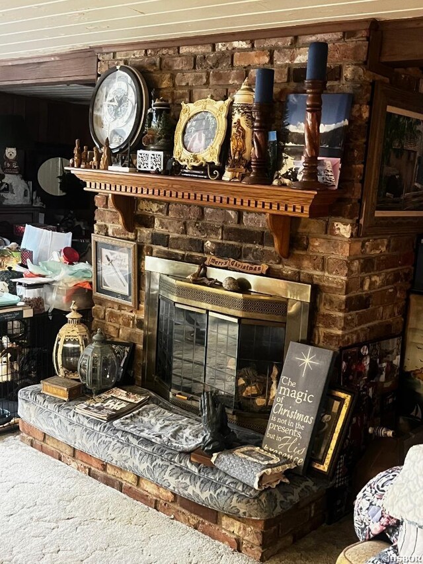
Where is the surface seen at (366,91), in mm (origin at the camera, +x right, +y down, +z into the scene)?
(631, -775, 2490)

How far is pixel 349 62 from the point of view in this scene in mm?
2484

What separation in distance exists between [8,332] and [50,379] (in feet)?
1.79

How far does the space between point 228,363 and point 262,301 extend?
38 cm

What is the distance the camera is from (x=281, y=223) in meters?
2.67

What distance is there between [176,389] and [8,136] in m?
3.87

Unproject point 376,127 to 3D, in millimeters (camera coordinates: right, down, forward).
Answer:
(680, -635, 2523)

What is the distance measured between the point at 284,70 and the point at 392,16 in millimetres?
522

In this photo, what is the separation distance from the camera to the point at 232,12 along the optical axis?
243 cm

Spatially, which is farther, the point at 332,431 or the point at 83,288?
the point at 83,288

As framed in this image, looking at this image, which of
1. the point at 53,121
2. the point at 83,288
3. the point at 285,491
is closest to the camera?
the point at 285,491

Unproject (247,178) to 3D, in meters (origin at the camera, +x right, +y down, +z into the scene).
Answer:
(0.15, -0.44, 2.61)

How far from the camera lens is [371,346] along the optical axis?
281 centimetres

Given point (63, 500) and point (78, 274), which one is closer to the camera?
point (63, 500)

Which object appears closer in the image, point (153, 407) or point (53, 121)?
point (153, 407)

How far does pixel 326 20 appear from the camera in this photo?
8.05 ft

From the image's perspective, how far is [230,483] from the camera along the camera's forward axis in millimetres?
2449

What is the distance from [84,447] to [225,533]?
853mm

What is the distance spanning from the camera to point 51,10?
8.66 ft

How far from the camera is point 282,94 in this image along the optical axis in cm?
271

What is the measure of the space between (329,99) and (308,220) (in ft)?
1.69

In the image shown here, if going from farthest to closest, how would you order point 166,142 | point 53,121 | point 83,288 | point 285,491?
point 53,121, point 83,288, point 166,142, point 285,491

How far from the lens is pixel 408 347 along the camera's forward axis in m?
3.05
